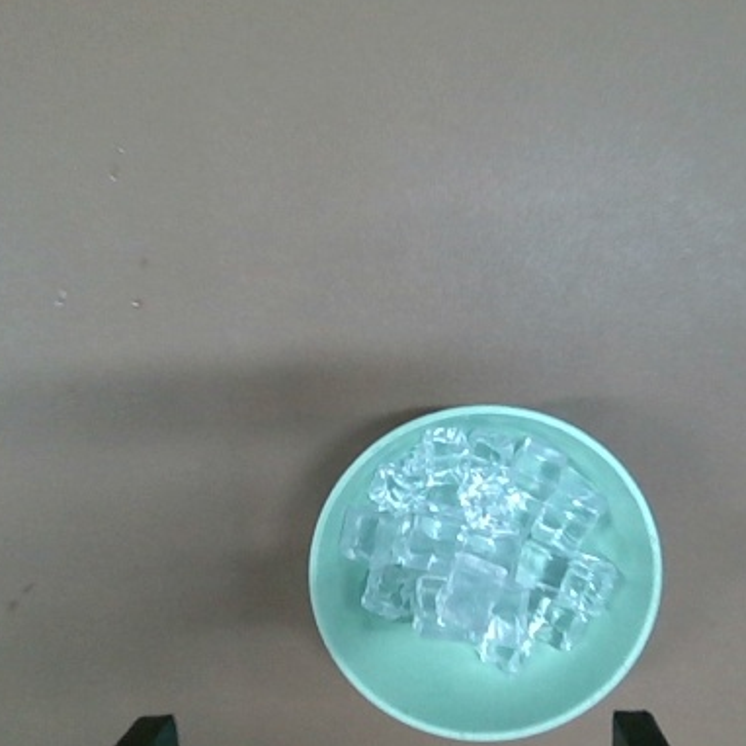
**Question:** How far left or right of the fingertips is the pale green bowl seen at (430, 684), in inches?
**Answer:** right by 0.2 inches

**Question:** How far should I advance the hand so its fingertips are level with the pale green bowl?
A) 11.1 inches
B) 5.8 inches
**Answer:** B)

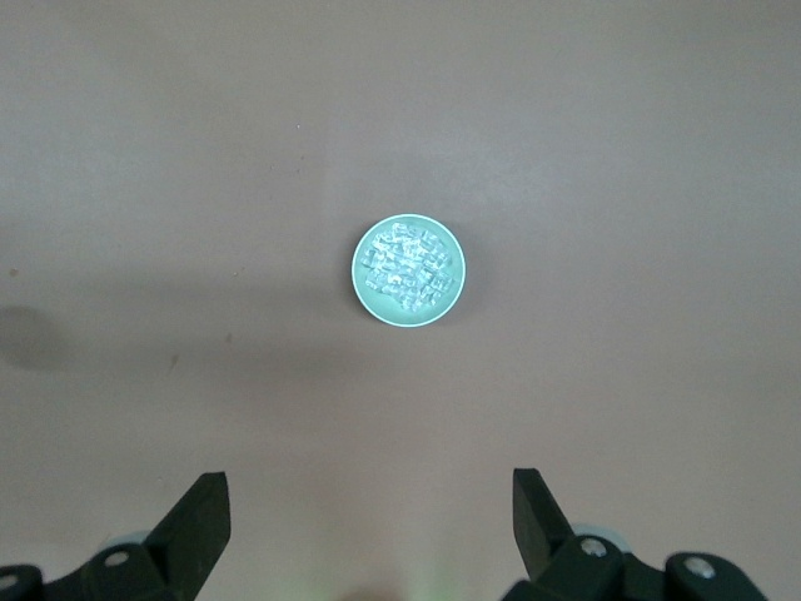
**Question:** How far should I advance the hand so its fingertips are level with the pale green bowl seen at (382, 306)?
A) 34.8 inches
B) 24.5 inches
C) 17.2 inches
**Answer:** C)

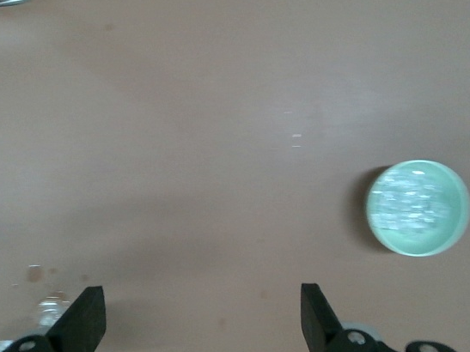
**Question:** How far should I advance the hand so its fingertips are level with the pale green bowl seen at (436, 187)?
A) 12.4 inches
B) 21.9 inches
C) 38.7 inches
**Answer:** A)

